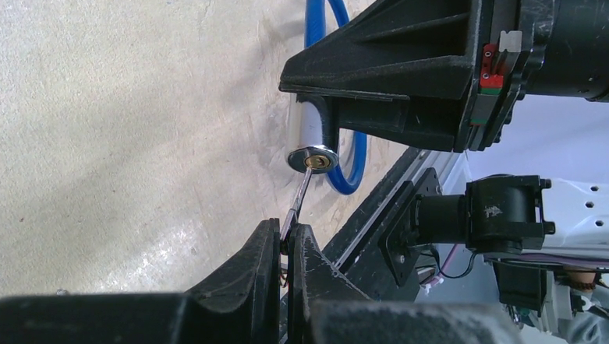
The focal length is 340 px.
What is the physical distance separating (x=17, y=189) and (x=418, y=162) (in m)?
0.459

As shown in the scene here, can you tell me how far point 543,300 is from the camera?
0.738 m

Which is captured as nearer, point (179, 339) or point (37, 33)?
point (179, 339)

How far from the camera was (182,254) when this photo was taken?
0.205m

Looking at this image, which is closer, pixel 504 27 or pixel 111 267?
pixel 504 27

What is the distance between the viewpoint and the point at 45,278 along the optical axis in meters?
0.153

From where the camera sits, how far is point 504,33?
116 millimetres

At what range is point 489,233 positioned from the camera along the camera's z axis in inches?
13.93

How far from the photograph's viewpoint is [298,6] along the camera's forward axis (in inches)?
12.47

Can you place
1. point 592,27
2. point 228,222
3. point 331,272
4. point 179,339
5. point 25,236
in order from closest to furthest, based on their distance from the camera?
point 179,339 < point 331,272 < point 592,27 < point 25,236 < point 228,222

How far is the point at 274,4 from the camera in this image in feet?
0.955

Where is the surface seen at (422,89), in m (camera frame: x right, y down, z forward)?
(0.047, -0.033, 0.132)

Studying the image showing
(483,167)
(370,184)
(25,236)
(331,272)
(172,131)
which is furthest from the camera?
(483,167)

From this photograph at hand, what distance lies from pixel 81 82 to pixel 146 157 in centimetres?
4.9

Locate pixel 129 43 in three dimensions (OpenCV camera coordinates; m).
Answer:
(-0.101, -0.074, 0.192)

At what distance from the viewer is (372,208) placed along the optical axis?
387 mm

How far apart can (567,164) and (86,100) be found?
70.5 cm

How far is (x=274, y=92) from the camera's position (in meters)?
0.281

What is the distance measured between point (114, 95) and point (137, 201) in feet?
0.196

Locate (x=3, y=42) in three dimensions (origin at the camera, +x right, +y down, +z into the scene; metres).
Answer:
(-0.135, -0.058, 0.150)

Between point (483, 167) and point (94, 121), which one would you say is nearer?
point (94, 121)

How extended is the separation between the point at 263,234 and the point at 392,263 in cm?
30.4

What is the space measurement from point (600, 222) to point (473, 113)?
280mm
